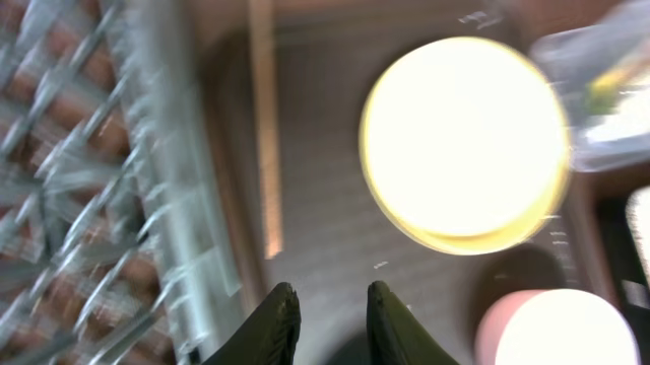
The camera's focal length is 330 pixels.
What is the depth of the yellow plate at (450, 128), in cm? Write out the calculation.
Actual size ≈ 19.2 cm
Edge pixels: (464, 38), (464, 253)
Size in pixels = 253 - 38 = 215 px
Distance = focal length × actual size / size in pixels = 330 × 19.2 / 215 = 29.5 cm
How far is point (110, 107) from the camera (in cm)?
24.4
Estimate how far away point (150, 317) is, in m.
0.24
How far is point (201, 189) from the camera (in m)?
0.22
